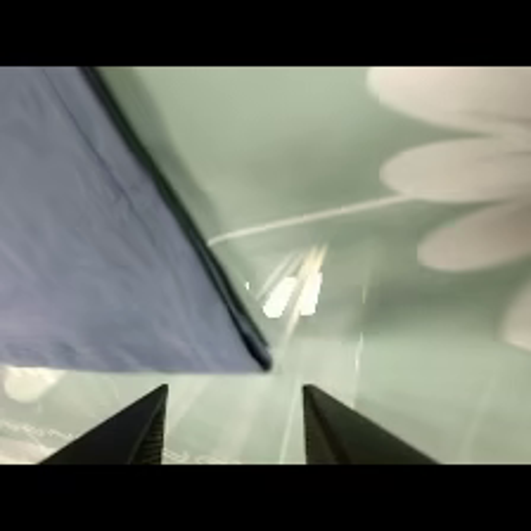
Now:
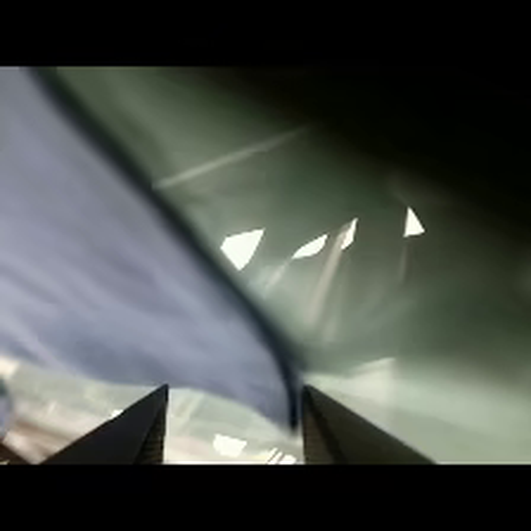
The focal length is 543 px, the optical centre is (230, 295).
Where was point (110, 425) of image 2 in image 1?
on the gripper
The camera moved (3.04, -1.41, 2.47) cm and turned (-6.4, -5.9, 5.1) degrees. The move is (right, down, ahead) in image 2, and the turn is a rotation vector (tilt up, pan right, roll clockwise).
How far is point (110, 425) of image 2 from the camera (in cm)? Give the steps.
Same point in image 1: it moves with the camera, so can't triangulate
Estimated depth ≈ 15.3 cm
